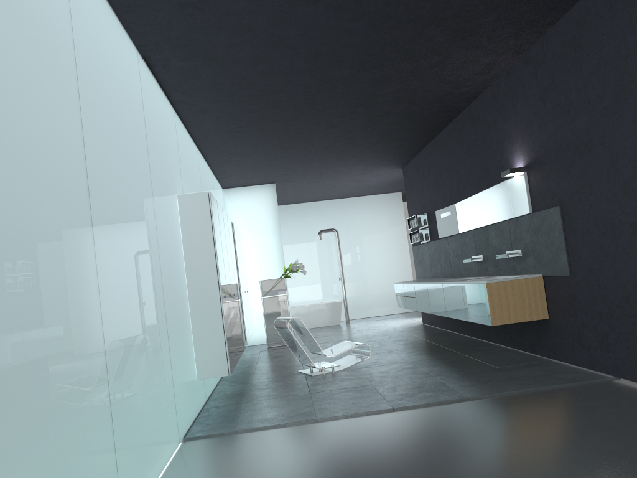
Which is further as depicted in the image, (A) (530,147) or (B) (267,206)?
(B) (267,206)

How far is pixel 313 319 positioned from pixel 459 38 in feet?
35.2

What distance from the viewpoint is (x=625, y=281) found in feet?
17.3

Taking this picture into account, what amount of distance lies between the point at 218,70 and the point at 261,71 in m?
0.50

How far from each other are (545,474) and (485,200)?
5512mm

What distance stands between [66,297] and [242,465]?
220cm

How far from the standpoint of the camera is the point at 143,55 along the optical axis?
5491 mm

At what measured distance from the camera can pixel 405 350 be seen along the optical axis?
9.23m

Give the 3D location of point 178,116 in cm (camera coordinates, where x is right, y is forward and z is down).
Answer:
(-189, 743, -182)

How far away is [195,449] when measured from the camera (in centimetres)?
495

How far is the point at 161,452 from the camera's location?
14.6 ft

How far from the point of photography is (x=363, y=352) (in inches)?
331

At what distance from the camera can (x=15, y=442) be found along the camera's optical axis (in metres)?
2.18

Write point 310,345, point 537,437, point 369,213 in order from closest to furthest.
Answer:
point 537,437, point 310,345, point 369,213

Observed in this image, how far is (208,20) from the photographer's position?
4.96 metres

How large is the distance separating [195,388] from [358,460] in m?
2.76

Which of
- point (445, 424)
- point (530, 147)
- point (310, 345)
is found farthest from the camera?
point (310, 345)

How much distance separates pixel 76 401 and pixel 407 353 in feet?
22.1

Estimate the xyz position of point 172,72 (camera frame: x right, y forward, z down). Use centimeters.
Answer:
(-159, 600, -194)

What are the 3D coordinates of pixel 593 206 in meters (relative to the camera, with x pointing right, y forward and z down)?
(2.82, 5.66, -0.46)

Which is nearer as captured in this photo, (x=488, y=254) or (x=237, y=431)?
(x=237, y=431)

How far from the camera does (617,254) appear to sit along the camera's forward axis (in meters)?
5.35

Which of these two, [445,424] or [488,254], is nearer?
[445,424]
